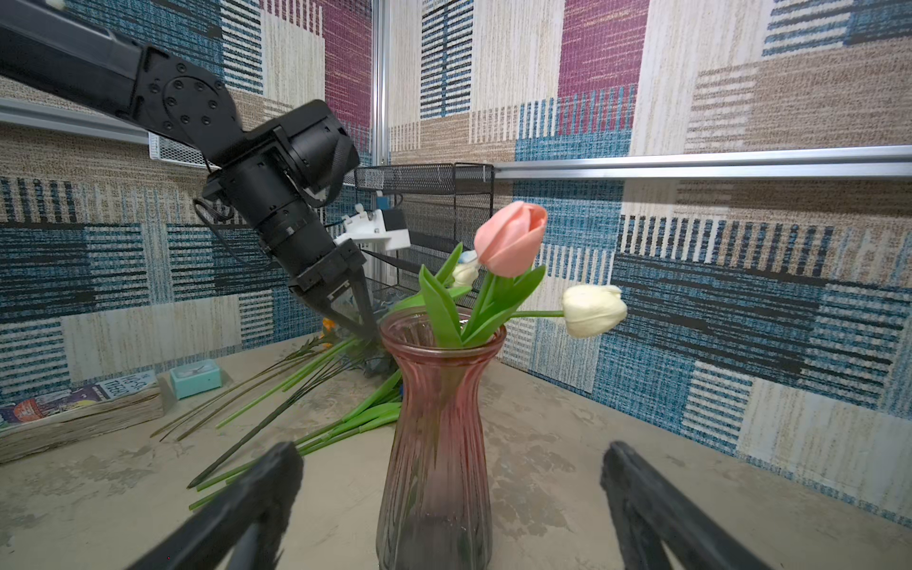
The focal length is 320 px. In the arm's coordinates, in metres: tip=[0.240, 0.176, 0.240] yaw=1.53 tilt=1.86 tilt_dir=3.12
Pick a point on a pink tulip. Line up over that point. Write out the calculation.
Pink tulip: at (511, 239)
Where the gripper would land: below the picture
Offset right in the picture ≈ 0.030 m
Offset up in the picture ≈ 0.083 m
Picture right, in the arm's axes = (cos(yaw), sin(yaw)) = (cos(1.53), sin(1.53)) = (0.041, 0.999)
Picture up, in the arm's axes = (-sin(yaw), cos(yaw)) = (-0.999, 0.041)
Move = offset right × picture right + offset up × picture up = 0.030 × (0.041, 0.999) + 0.083 × (-0.999, 0.041) = (-0.082, 0.033) m
Goal = tip + move = (0.240, 0.176) + (-0.082, 0.033) = (0.158, 0.209) m
Length of the move = √((-0.082)² + 0.033²) = 0.088 m
Lined up already (within 0.02 m)? 0.088 ≥ 0.02, so no
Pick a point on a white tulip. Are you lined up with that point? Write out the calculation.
White tulip: at (592, 311)
Where the gripper would land: below the picture
Offset right in the picture ≈ 0.097 m
Offset up in the picture ≈ 0.126 m
Picture right, in the arm's axes = (cos(yaw), sin(yaw)) = (cos(1.53), sin(1.53)) = (0.041, 0.999)
Picture up, in the arm's axes = (-sin(yaw), cos(yaw)) = (-0.999, 0.041)
Move = offset right × picture right + offset up × picture up = 0.097 × (0.041, 0.999) + 0.126 × (-0.999, 0.041) = (-0.122, 0.102) m
Goal = tip + move = (0.240, 0.176) + (-0.122, 0.102) = (0.118, 0.278) m
Length of the move = √((-0.122)² + 0.102²) = 0.159 m
Lined up (within 0.02 m)? 0.159 ≥ 0.02, so no
